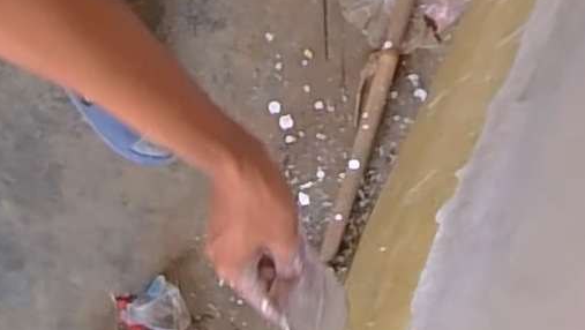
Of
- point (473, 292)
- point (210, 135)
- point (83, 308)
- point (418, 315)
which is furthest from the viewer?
point (83, 308)

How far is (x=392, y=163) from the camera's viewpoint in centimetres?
126.5

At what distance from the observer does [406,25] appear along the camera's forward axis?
4.237 ft

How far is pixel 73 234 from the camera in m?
1.182

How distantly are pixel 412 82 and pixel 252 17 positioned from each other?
31.0cm

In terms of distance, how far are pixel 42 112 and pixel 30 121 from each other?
2.6cm

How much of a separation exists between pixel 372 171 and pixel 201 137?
0.820 meters

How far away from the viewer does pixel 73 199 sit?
46.88 inches

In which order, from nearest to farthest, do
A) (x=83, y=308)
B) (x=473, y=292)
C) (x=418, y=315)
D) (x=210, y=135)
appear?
(x=210, y=135), (x=473, y=292), (x=418, y=315), (x=83, y=308)

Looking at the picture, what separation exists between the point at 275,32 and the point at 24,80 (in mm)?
462

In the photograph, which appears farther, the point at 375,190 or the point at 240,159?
the point at 375,190

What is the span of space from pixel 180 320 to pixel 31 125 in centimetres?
42.8

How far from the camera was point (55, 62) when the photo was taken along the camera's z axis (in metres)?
0.391

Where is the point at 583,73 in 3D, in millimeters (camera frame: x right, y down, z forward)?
(220, -70, 570)

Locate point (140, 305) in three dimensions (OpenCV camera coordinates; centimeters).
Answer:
(-24.8, 22.8, 114.8)

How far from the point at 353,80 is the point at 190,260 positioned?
1.403ft

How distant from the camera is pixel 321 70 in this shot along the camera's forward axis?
50.90 inches

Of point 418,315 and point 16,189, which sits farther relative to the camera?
point 16,189

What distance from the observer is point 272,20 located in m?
1.306

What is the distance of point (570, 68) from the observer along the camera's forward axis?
60.3 centimetres

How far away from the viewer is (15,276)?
45.73 inches

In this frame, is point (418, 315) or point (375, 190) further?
point (375, 190)

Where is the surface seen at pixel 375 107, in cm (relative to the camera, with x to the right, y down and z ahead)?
(14.0, -9.8, 123.9)
